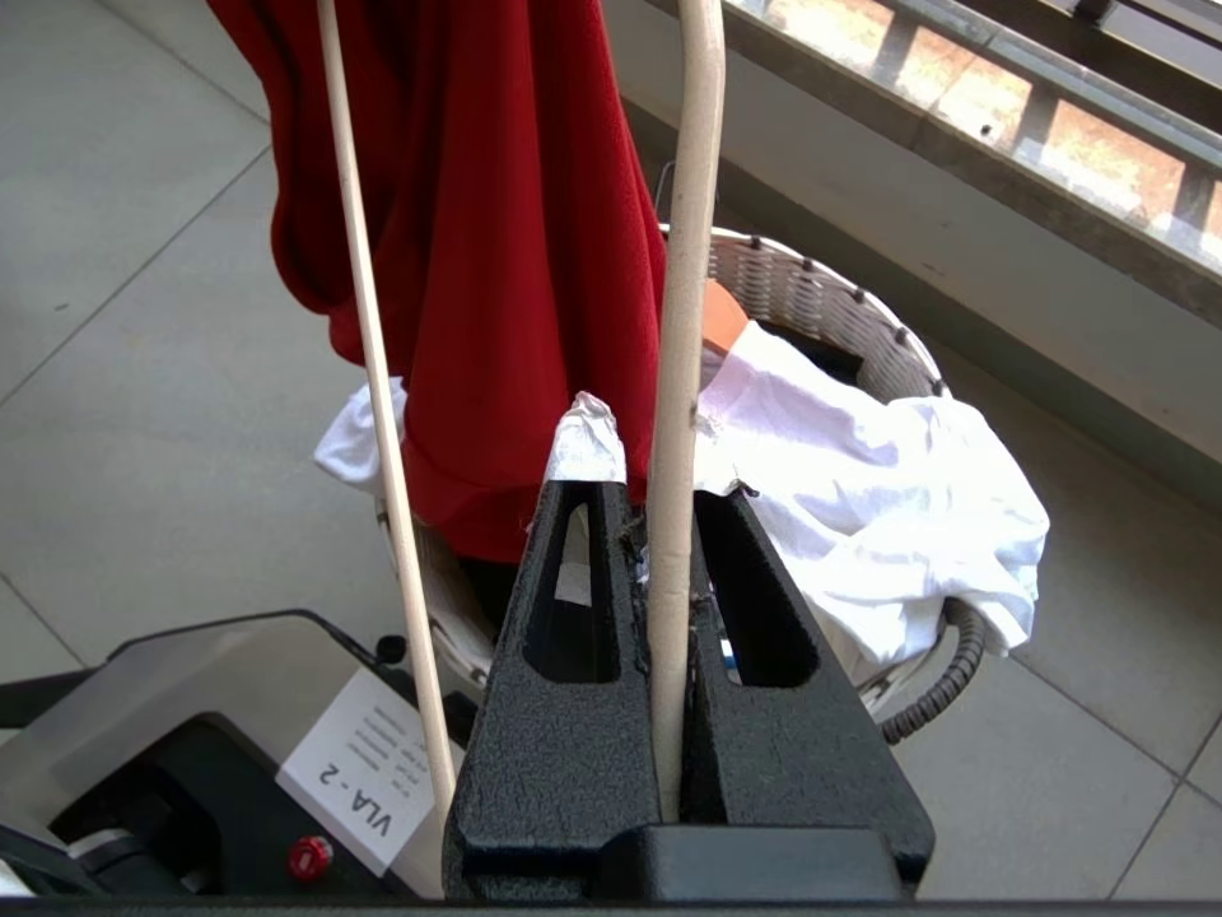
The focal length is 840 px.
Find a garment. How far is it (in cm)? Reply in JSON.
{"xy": [903, 517], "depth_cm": 46.1}
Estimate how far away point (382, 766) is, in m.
0.55
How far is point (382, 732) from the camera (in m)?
0.56
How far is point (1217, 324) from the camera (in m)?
0.60
